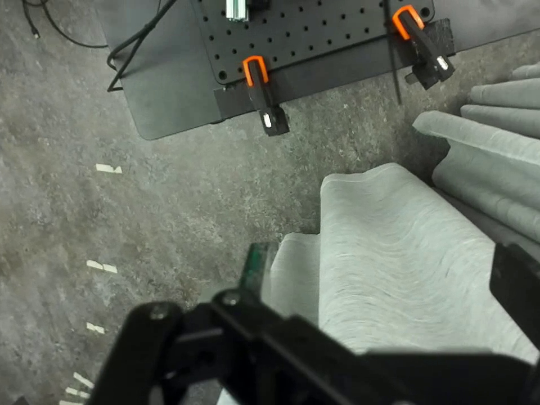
Of the spot at pixel (175, 311) and the spot at pixel (52, 165), the one with the larger depth is the spot at pixel (52, 165).
Of the spot at pixel (523, 54) and the spot at pixel (467, 286), the one with the larger depth is the spot at pixel (523, 54).
Of the spot at pixel (460, 264) and the spot at pixel (91, 22), the one with the larger depth is the spot at pixel (91, 22).
In this image, the depth of the spot at pixel (462, 369) is roughly 8.8 cm.
Going straight from the spot at pixel (467, 286) to the spot at pixel (460, 264) covers 4.5 cm.
